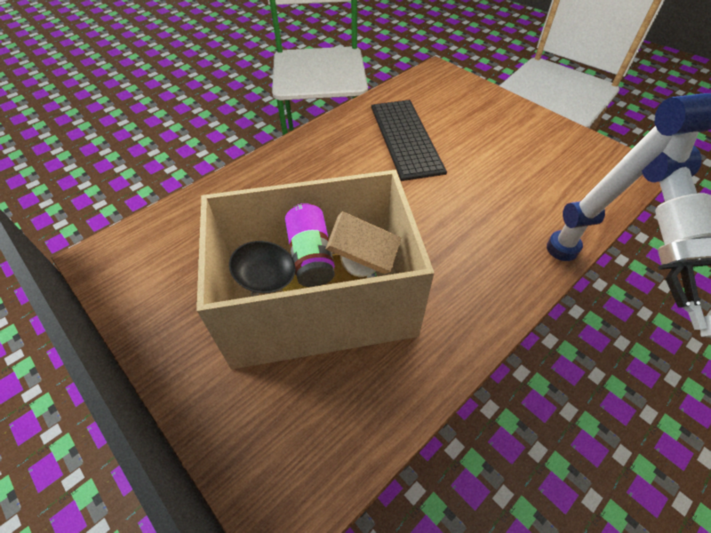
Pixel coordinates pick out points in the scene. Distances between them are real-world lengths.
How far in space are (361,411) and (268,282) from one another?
0.289 m

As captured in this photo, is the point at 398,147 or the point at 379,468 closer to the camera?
the point at 379,468

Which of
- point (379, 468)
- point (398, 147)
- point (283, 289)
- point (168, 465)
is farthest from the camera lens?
point (398, 147)

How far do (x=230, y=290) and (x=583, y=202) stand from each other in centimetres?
75.3

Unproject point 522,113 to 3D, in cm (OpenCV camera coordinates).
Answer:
(52.5, -48.3, 134.3)

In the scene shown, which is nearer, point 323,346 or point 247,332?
point 247,332

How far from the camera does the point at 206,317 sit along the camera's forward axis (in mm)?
676

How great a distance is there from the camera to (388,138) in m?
1.244

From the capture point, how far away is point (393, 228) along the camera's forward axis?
3.002 ft

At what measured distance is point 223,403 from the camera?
79.1 cm

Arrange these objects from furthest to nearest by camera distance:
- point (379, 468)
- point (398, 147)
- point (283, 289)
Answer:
point (398, 147) → point (283, 289) → point (379, 468)

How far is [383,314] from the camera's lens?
77.3 centimetres

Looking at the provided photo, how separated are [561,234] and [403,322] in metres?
0.441

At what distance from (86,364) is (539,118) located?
1336 millimetres

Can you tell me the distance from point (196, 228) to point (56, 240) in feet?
4.611

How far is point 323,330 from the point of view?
2.559 ft

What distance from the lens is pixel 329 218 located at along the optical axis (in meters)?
0.911

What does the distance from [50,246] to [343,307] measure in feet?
6.238

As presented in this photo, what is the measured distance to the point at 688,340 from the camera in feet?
5.514

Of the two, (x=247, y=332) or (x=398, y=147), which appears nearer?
(x=247, y=332)

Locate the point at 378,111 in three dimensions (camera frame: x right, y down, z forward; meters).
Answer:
(0.070, -0.482, 1.325)

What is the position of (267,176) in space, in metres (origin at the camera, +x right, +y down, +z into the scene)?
(-0.241, -0.248, 1.172)

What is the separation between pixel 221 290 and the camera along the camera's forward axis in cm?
81.2
